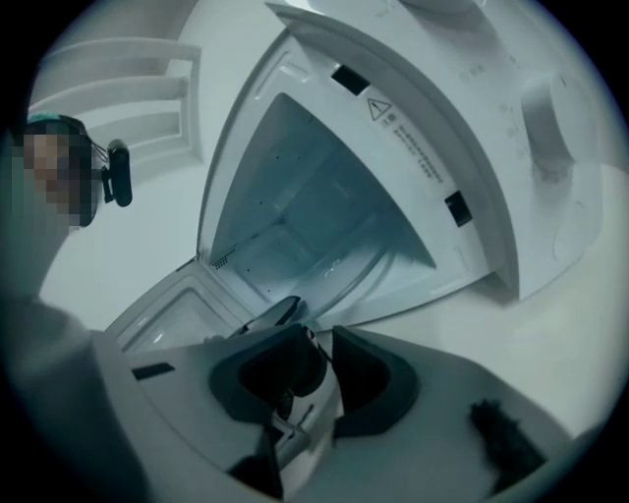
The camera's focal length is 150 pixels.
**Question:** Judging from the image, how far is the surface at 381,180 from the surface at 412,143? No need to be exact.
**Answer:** It's about 0.03 m.

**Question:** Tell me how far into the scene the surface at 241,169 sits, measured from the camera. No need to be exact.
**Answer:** Approximately 0.12 m.

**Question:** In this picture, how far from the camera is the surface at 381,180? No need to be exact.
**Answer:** Maybe 0.08 m.

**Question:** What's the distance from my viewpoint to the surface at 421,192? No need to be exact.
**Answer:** 0.08 m.

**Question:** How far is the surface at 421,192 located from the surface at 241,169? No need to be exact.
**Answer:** About 0.14 m.

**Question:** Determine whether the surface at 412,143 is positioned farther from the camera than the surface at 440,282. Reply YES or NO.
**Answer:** NO

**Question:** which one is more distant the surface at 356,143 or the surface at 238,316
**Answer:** The surface at 238,316 is farther.

